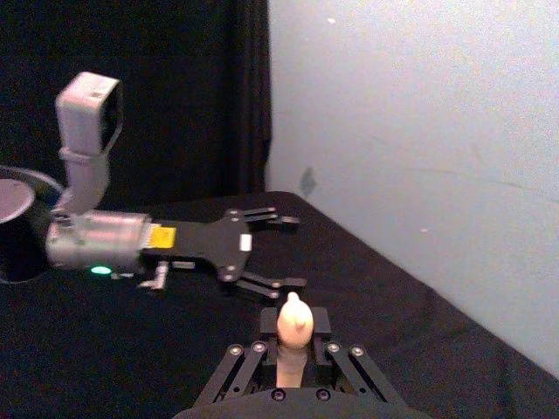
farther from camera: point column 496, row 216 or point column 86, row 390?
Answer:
Point column 496, row 216 is the farther one.
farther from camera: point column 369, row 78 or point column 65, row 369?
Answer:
Point column 369, row 78 is the farther one.
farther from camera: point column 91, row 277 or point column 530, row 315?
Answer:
Point column 91, row 277 is the farther one.
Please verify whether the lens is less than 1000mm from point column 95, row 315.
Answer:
Yes
